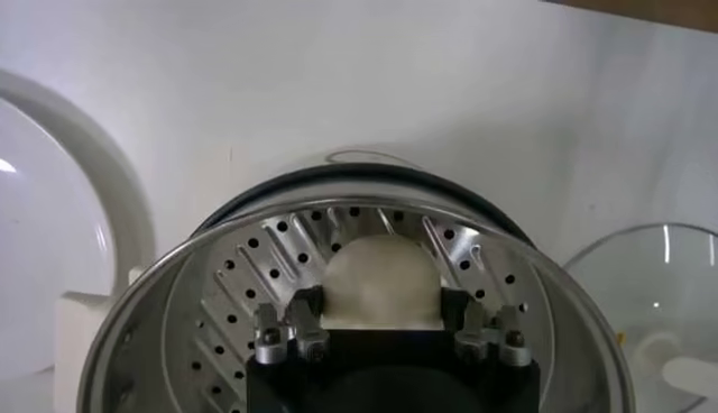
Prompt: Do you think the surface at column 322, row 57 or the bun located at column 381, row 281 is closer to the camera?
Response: bun located at column 381, row 281

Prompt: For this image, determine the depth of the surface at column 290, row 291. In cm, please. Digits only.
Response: 24.9

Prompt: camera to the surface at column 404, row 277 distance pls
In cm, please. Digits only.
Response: 22.9

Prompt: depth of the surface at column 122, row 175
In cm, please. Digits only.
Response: 36.8

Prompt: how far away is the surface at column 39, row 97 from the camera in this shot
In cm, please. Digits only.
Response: 34.4

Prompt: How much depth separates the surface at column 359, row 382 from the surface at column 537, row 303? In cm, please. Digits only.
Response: 11.9

